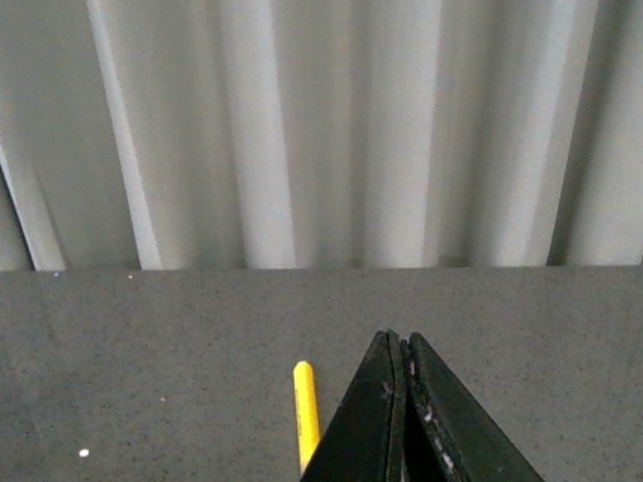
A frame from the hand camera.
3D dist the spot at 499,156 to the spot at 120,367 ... 0.42 m
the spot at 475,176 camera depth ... 0.66 m
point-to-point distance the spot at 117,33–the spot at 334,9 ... 0.20 m
